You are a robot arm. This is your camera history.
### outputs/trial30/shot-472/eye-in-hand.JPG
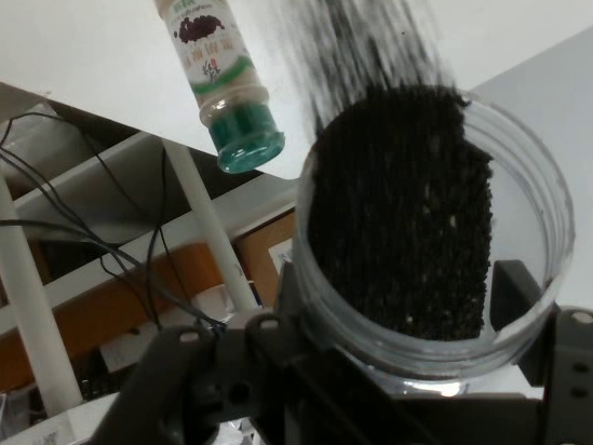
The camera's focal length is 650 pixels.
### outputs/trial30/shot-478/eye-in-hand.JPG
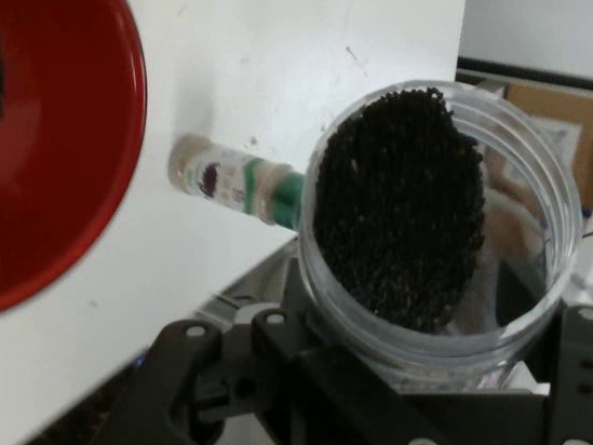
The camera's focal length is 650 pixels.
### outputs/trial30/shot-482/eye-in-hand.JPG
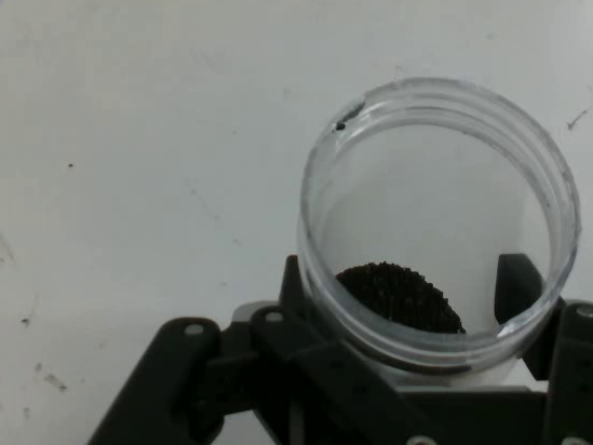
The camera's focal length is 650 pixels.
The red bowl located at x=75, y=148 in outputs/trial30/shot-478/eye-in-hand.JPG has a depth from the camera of 0.3 m.
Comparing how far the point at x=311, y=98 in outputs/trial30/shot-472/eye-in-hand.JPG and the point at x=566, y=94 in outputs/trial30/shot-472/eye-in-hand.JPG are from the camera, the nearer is the point at x=311, y=98 in outputs/trial30/shot-472/eye-in-hand.JPG.
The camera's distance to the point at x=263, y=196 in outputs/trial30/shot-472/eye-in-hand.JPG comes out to 1.2 m.
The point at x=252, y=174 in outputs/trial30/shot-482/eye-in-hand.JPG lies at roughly 0.4 m from the camera.
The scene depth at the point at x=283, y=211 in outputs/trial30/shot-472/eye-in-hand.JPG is 1.3 m.
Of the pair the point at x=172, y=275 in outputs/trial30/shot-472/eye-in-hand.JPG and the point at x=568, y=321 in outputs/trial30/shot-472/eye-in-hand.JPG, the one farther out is the point at x=172, y=275 in outputs/trial30/shot-472/eye-in-hand.JPG.
